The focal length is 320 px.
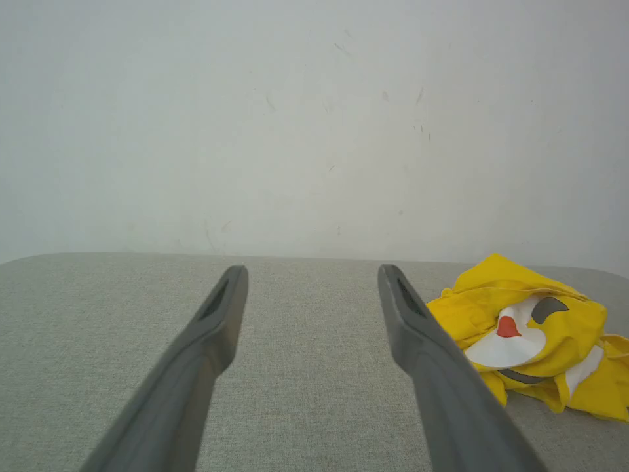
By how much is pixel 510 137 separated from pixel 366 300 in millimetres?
465

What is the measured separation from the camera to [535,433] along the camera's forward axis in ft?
0.797

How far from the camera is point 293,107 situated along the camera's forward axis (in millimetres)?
558

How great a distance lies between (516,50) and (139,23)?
0.631m

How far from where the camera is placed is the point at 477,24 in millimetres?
521

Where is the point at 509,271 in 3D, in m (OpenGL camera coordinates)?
(0.187, -0.035, -0.304)

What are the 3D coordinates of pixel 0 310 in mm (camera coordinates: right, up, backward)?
(-342, -81, -348)

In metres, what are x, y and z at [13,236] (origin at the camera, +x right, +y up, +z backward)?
(-0.584, -0.001, -0.622)

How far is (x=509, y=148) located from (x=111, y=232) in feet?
2.599

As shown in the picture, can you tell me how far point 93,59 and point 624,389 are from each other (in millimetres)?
796

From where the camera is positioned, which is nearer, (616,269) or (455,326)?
(455,326)

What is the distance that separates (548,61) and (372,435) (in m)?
0.677

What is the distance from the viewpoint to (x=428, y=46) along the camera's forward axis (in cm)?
53.0

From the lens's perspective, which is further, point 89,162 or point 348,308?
point 89,162

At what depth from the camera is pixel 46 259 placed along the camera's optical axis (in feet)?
1.523

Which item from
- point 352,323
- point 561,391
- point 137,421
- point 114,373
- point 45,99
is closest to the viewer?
point 137,421

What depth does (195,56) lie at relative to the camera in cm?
51.6

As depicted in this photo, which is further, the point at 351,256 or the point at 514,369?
the point at 351,256

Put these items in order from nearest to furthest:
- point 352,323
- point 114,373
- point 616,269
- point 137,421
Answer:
point 137,421, point 114,373, point 352,323, point 616,269

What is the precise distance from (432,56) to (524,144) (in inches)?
10.15

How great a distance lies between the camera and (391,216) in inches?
25.76

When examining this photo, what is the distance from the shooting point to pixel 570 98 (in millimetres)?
579

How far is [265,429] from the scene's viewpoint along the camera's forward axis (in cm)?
23.5
